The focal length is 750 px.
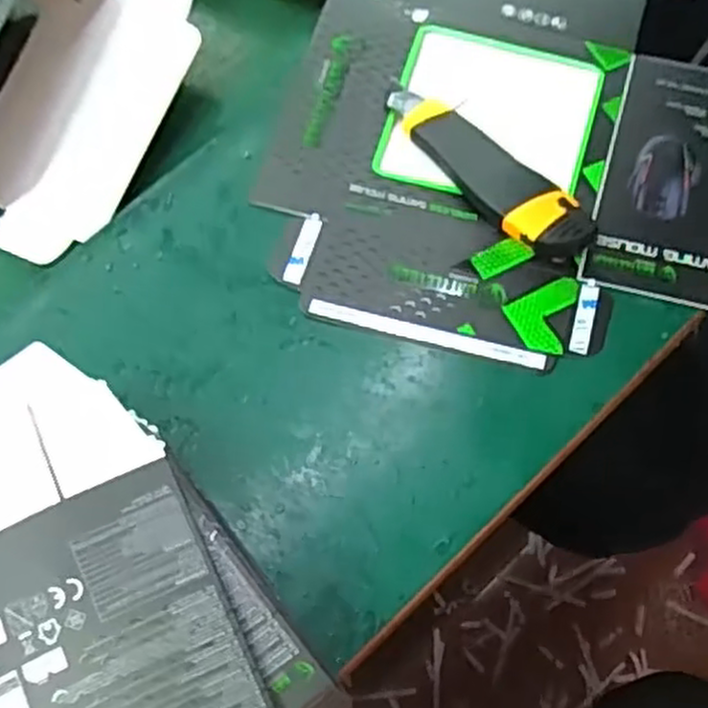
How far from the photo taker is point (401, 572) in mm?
385

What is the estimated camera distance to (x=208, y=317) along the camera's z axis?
47.7 cm

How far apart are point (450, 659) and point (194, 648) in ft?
2.787

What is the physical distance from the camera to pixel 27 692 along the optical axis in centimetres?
31.3

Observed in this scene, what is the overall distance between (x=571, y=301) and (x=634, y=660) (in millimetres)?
811

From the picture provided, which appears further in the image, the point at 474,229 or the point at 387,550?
the point at 474,229

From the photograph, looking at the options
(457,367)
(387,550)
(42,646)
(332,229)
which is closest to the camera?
(42,646)

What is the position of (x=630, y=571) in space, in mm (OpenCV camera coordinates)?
(448, 350, 1131)

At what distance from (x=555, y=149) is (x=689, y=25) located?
494mm

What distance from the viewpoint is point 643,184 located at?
503mm

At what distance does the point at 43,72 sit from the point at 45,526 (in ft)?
1.137

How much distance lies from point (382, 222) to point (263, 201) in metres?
0.076

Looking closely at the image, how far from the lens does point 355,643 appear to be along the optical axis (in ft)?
1.203

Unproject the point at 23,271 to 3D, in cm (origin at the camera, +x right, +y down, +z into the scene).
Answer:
(-20.6, -4.2, 52.1)

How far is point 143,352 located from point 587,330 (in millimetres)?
263

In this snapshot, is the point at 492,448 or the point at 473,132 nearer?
the point at 492,448

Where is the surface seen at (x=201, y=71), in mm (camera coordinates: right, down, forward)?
(-99, -176, 588)

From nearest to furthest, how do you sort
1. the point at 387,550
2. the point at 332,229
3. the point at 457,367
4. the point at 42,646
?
1. the point at 42,646
2. the point at 387,550
3. the point at 457,367
4. the point at 332,229

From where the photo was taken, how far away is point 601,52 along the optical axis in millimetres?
559

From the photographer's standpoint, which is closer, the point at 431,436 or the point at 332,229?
the point at 431,436

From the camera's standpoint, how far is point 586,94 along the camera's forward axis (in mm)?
541

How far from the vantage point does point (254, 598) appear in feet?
1.068

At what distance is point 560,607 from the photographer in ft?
3.567
